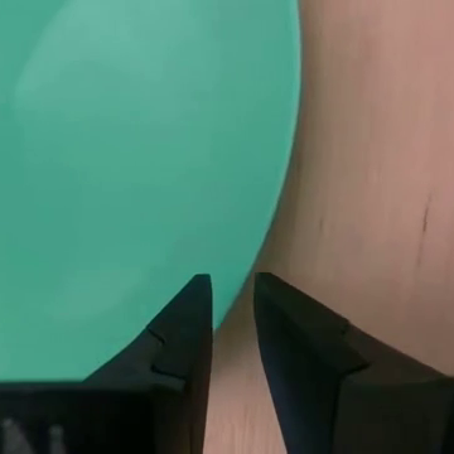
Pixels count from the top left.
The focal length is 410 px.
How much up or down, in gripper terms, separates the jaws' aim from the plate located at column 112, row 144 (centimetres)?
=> Offset is 2.7 centimetres up.
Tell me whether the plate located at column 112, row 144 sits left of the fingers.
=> yes
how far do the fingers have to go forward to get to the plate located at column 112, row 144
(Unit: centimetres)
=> Approximately 7.5 centimetres.
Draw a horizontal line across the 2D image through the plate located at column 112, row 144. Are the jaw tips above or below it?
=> The jaw tips appear below the plate located at column 112, row 144 in the 2D image.
